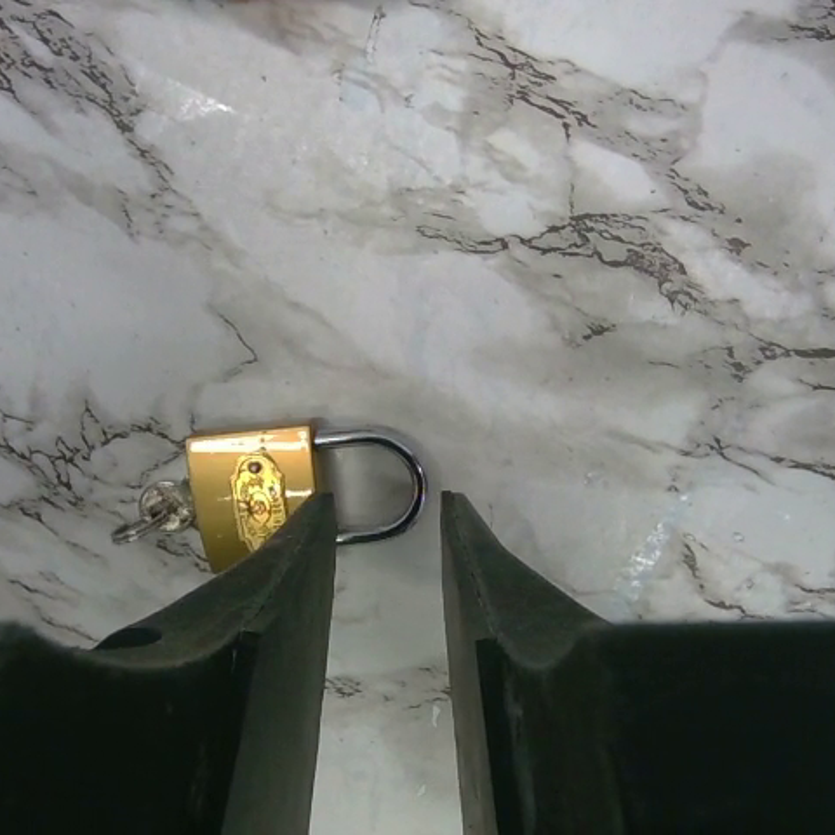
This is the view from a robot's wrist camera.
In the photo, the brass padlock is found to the left of the gripper.
